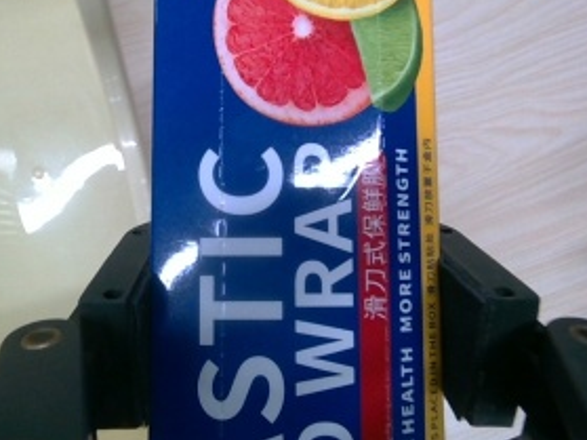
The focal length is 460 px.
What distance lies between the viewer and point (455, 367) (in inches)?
3.28

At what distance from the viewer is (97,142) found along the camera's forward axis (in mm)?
325

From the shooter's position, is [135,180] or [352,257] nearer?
[352,257]

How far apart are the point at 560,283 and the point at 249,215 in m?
0.419

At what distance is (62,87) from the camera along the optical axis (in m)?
0.318

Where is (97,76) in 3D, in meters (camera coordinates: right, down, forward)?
(-0.144, -0.106, 0.324)

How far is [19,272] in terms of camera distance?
31.5 cm

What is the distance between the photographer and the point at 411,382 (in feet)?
0.273

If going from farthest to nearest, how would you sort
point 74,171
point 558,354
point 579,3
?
point 579,3, point 74,171, point 558,354

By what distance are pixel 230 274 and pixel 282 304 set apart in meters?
0.011

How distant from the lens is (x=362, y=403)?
8.1cm

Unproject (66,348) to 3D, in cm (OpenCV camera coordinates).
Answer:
(-3.2, 1.8, 6.1)

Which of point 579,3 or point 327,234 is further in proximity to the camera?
point 579,3

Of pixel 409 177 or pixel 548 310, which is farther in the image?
pixel 548 310

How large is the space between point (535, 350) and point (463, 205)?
339 mm

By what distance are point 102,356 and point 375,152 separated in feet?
0.193

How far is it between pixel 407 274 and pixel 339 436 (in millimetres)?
31

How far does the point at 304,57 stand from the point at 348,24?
0.011 m

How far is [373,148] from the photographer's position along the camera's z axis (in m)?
0.085

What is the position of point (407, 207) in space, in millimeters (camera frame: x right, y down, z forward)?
(20, -2, 86)

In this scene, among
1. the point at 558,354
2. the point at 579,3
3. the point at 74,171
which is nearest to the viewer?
the point at 558,354

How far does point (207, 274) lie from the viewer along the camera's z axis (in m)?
0.079

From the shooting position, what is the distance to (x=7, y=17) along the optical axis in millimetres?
309
